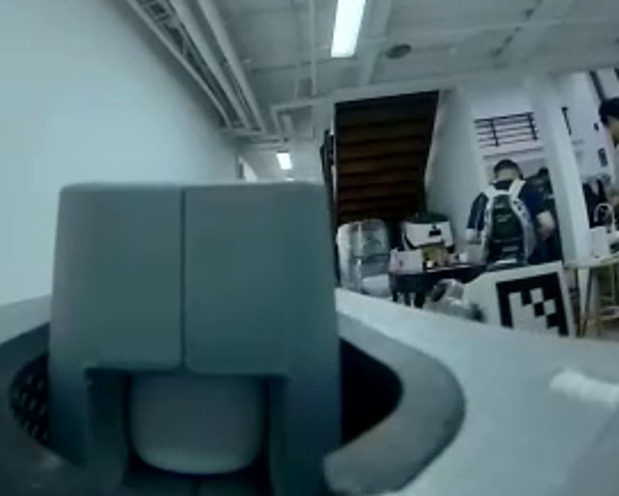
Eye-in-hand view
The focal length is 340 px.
the spot at (x=503, y=124) z-depth (m)	4.35
the spot at (x=378, y=26) camera range (m)	2.33
the spot at (x=510, y=83) depth (m)	3.73
the spot at (x=119, y=94) vs the spot at (x=288, y=5) closest	spot at (x=119, y=94)
the spot at (x=350, y=33) distance from viewpoint (m)	2.11
depth to the spot at (x=28, y=42) (m)	0.81
